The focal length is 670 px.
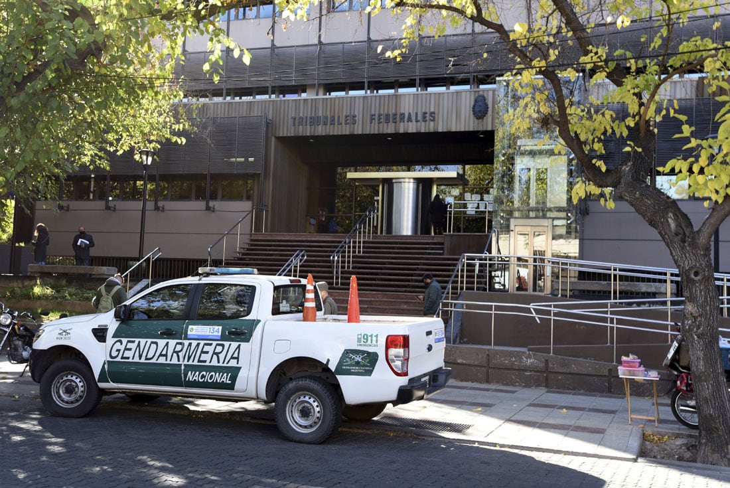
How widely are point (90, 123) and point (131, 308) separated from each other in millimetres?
7207

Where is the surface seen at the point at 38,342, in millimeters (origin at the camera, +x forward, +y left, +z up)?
(8375, 4112, -1236)

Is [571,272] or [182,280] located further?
[571,272]

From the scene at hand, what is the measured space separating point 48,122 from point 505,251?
13.4 m

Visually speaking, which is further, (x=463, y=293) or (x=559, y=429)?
(x=463, y=293)

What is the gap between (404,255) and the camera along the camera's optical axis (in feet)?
67.0

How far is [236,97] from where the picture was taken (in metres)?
26.9

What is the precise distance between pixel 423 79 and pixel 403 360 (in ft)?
62.7

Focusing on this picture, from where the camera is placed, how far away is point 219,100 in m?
26.1

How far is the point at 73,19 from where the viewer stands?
11.1 meters

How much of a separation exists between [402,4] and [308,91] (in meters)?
17.0

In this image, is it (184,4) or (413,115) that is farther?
(413,115)

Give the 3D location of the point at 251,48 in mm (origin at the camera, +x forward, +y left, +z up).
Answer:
(26594, 4521, 7821)

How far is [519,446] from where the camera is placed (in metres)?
7.55

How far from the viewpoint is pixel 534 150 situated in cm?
2056

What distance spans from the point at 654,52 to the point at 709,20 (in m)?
4.35

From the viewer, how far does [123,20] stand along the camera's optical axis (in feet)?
34.0

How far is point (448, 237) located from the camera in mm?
20438

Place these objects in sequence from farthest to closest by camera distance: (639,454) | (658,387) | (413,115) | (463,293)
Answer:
(413,115)
(463,293)
(658,387)
(639,454)

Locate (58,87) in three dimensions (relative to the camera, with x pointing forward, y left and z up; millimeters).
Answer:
(12094, 5576, 2846)

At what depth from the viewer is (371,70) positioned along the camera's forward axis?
81.3 feet

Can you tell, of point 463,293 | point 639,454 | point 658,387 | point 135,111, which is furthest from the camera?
point 135,111

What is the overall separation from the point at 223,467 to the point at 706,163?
18.7 ft
